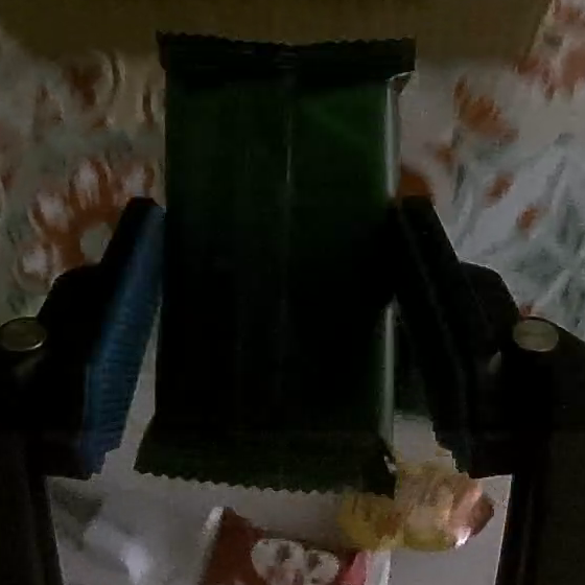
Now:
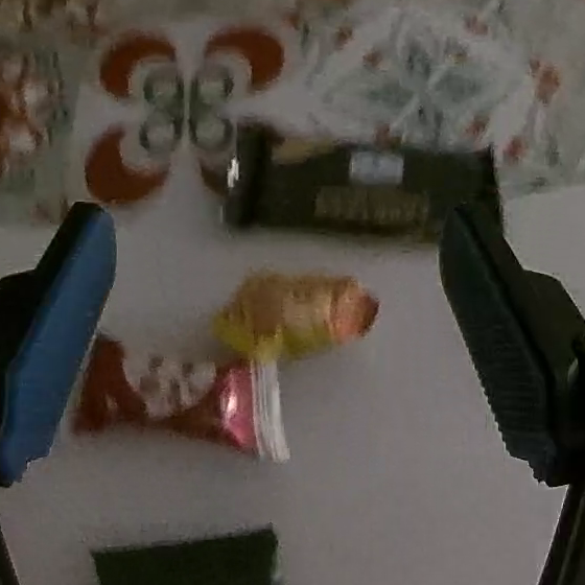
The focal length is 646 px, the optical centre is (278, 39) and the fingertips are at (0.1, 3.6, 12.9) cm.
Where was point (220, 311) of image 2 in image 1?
[347, 508]
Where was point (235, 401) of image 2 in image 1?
out of view
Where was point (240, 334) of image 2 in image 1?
[364, 532]
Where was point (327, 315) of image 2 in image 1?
[446, 518]
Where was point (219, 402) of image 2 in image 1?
out of view
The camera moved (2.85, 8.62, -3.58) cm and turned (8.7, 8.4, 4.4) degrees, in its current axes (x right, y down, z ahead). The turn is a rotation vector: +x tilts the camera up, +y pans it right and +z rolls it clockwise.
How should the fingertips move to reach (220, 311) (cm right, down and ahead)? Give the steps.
Match in image 1: (347, 508)
Lens distortion: too large to triangulate
Estimated depth ~ 18.0 cm
Right of the camera ~ -1.7 cm
Down from the camera ~ 8.1 cm
From the fingertips = (right, down, depth) - fingertips = (-1.7, 8.1, 18.0) - (0.1, 3.6, 12.9) = (-1.8, 4.5, 5.1) cm
If I closed now, would that point be between the fingertips? no
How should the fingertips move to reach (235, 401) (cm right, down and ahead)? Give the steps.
Match in image 1: out of view, so can't triangulate
Estimated depth ~ 15.5 cm
Right of the camera ~ -1.2 cm
Down from the camera ~ 9.8 cm
From the fingertips = (right, down, depth) - fingertips = (-1.2, 9.8, 15.5) - (0.1, 3.6, 12.9) = (-1.3, 6.2, 2.6) cm
If I closed now, would that point be between the fingertips? no
